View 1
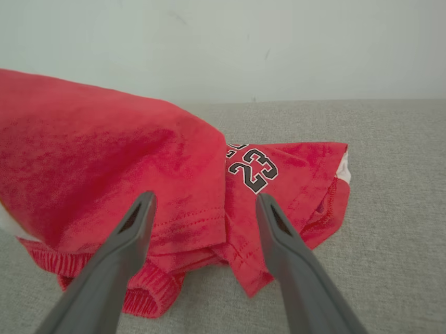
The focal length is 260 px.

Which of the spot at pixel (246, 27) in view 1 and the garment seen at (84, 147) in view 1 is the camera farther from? spot at pixel (246, 27) in view 1
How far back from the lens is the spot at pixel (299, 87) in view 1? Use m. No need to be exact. 0.50
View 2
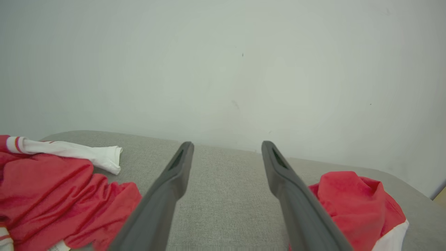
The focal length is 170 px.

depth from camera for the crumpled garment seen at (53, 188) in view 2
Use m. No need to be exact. 0.18
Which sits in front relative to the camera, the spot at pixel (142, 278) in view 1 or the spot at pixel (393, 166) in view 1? spot at pixel (142, 278) in view 1
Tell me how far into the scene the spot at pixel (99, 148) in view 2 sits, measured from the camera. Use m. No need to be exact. 0.30
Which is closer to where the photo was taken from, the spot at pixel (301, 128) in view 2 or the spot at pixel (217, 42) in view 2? spot at pixel (217, 42) in view 2
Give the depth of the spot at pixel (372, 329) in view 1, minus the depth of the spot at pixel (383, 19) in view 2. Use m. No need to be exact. -0.41
